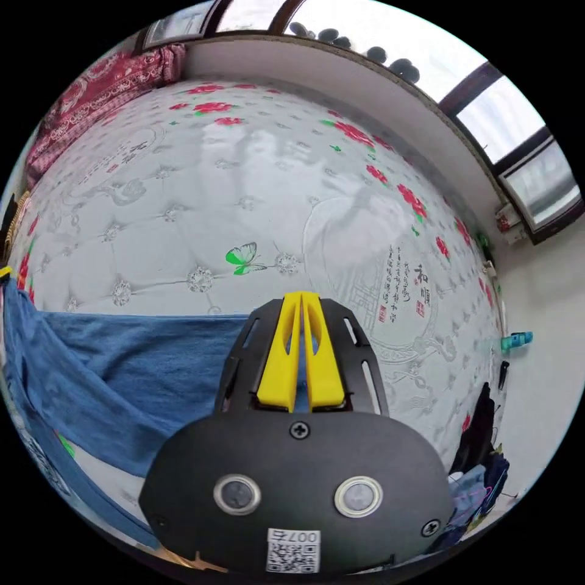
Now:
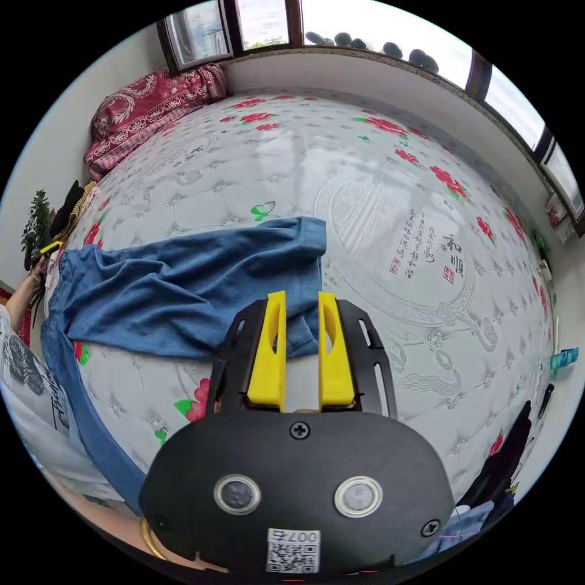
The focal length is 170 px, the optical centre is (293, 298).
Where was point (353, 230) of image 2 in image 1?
[346, 280]
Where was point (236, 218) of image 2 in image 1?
[207, 269]
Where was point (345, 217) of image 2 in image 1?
[336, 264]
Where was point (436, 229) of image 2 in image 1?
[409, 263]
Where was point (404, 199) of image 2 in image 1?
[383, 232]
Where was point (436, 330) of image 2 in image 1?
[414, 362]
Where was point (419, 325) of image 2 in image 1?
[402, 362]
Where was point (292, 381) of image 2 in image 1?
hidden
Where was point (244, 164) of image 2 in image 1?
[203, 177]
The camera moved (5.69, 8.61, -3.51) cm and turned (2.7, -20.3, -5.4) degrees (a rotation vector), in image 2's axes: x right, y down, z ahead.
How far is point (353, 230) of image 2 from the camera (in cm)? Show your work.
In image 1: (346, 280)
Lens distortion: small
Without the rotation = (346, 280) rotated by (-2.7, 20.3, 5.4) degrees = (425, 295)
Disparity in x = 425 - 353 = 72 px
Pixels from centre = 425 - 293 = 132 px
Depth = (focal length * move right - pixels from centre * move ahead) / disparity = (170 * 5.69 - 132 * (-3.51)) / 72 = (967.3 - (-463.32)) / 72 = 1430.62 / 72 = 19.9 cm
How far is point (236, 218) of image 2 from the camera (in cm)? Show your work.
In image 1: (207, 269)
Lens distortion: too large to triangulate
Depth ≈ 21.9 cm
